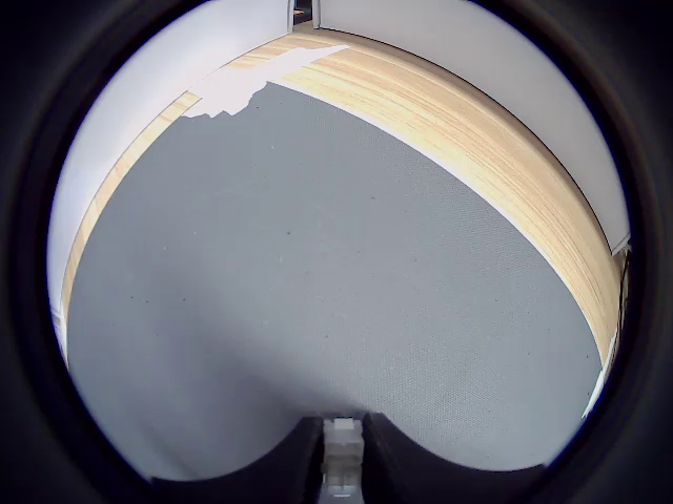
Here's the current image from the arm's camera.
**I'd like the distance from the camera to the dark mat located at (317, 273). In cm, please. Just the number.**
9.8

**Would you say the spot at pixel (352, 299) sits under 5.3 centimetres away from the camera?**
nope

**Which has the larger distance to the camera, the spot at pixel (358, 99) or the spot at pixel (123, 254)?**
spot at pixel (358, 99)

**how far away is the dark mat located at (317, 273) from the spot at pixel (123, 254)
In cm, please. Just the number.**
9.6

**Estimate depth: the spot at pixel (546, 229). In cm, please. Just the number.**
10.7

